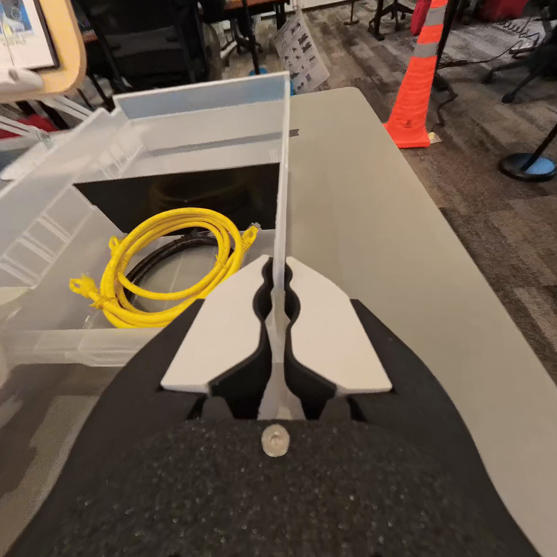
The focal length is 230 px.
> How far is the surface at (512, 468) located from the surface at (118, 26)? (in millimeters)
2052 millimeters
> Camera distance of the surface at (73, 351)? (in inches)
5.8 inches
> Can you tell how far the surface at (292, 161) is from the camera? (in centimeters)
34.1 centimeters
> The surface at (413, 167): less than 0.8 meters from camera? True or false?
false
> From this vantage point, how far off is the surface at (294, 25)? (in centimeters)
164.2 centimeters
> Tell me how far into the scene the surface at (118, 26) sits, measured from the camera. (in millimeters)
1232 millimeters
